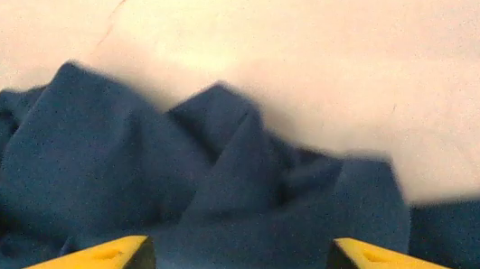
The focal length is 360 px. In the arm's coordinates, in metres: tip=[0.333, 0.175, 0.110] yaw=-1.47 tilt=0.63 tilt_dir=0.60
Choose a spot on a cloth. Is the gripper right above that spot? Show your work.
Cloth: pixel (68, 166)
Where the gripper would land: (270, 231)
Error right in the picture ≈ -0.105 m
Error up in the picture ≈ 0.020 m
Picture right, in the arm's axes = (cos(yaw), sin(yaw)) = (cos(-1.47), sin(-1.47)) = (0.101, -0.995)
Picture up, in the arm's axes = (-sin(yaw), cos(yaw)) = (0.995, 0.101)
Move = error right × picture right + error up × picture up = -0.105 × (0.101, -0.995) + 0.020 × (0.995, 0.101) = (0.009, 0.106) m
New position = tip + move = (0.333, 0.175) + (0.009, 0.106) = (0.342, 0.281) m
Distance to move = √(0.009² + 0.106²) = 0.106 m
Lined up (within 0.02 m)? 0.106 ≥ 0.02, so no
